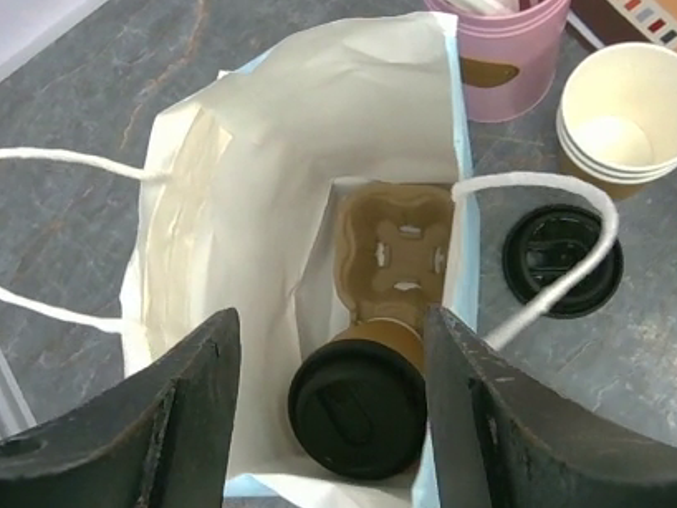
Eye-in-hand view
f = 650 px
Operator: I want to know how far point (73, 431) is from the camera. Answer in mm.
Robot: 79 millimetres
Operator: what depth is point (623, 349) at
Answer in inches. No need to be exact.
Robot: 19 inches
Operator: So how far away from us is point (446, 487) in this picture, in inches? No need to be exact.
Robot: 5 inches
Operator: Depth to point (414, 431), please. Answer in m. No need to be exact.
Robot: 0.37 metres
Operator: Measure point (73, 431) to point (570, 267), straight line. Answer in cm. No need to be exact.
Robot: 46 centimetres
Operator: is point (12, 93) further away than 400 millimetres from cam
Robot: Yes
